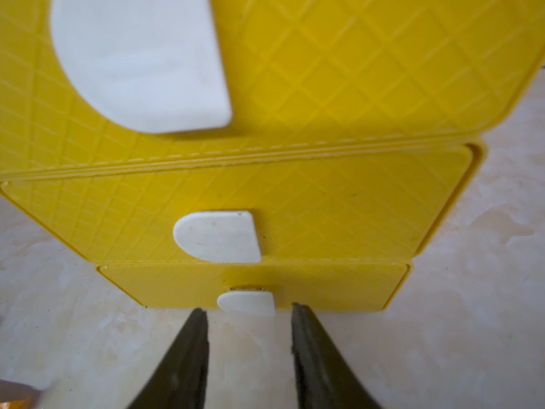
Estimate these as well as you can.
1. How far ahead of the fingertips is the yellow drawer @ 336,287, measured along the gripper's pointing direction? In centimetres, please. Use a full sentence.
Along the tool axis, the yellow drawer @ 336,287 sits beyond the tool tip by 4.6 centimetres.
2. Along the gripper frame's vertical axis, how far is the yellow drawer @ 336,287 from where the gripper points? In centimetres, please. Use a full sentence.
The up/down move of the end effector in its own frame that lines it up with the yellow drawer @ 336,287 is 3.6 centimetres down.
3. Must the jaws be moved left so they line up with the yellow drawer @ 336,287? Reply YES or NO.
NO.
